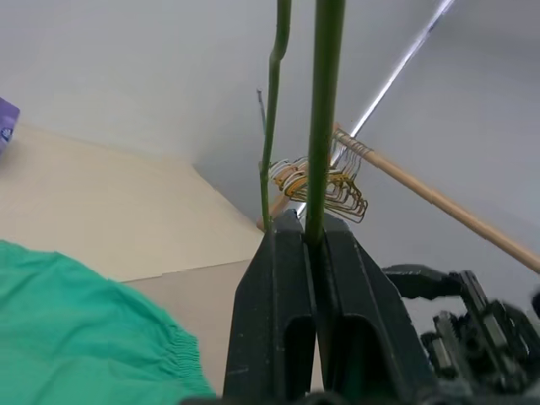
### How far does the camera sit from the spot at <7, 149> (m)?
0.486 m from the camera.

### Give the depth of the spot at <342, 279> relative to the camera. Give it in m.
It's 0.066 m away.

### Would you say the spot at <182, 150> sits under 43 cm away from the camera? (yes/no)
No.

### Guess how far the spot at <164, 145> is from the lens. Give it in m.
Estimated at 0.809 m.

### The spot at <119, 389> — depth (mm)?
About 237 mm from the camera.

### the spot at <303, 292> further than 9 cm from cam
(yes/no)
No.

